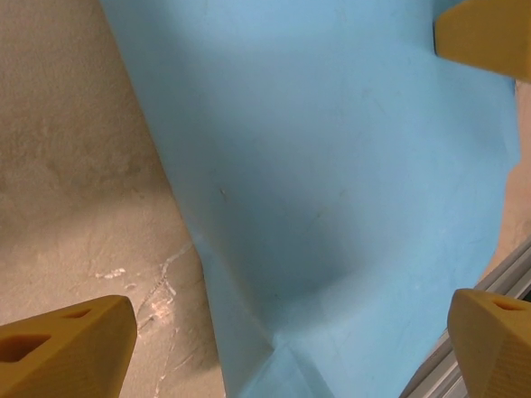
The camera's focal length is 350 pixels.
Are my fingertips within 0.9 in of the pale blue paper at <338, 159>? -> No
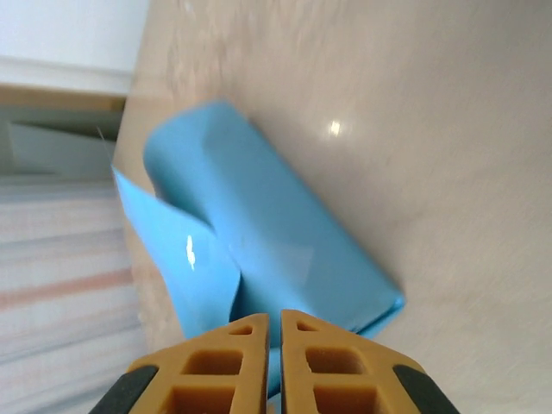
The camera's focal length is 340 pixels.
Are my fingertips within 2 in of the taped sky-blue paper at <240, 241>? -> No
